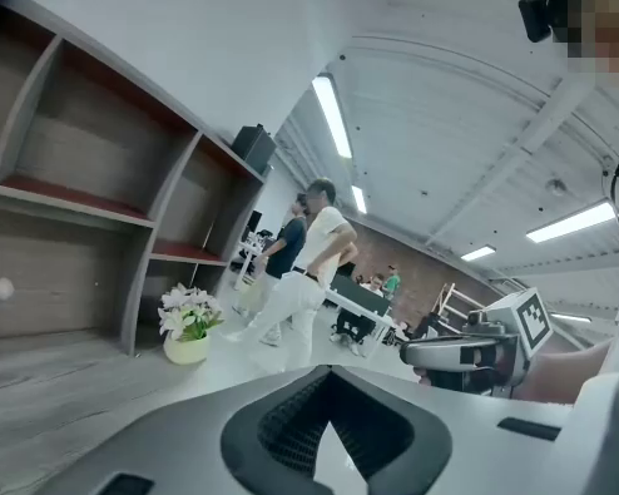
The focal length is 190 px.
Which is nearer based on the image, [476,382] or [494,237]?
[476,382]

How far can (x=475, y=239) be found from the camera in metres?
3.005

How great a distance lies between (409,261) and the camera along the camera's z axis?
446.0cm

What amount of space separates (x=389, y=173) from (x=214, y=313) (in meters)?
3.322

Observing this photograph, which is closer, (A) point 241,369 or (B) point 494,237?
(A) point 241,369

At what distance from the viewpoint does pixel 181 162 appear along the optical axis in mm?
339

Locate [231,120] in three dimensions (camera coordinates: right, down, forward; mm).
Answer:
(-247, -398, 530)

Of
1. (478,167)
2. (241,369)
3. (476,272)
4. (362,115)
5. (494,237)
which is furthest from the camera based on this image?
(476,272)

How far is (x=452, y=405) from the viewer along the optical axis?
0.132 ft

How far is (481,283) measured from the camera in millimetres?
3662

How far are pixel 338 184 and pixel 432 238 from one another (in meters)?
2.556

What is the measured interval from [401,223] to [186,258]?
16.394 ft

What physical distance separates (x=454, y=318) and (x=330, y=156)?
453.9cm

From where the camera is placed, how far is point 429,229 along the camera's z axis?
4.003m

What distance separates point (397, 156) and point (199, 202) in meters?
2.771

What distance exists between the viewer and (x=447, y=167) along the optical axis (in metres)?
2.050

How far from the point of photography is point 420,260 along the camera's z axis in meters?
4.369

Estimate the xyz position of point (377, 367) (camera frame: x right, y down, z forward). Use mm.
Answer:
(987, 1755, 2318)

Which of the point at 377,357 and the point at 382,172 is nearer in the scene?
the point at 377,357

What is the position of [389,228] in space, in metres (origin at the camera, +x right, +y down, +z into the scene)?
(2.100, -0.534, 4.782)

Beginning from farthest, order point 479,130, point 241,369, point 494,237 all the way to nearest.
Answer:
point 494,237 > point 479,130 > point 241,369

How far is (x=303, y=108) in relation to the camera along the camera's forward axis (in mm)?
2465

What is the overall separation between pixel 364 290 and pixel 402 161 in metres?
1.974
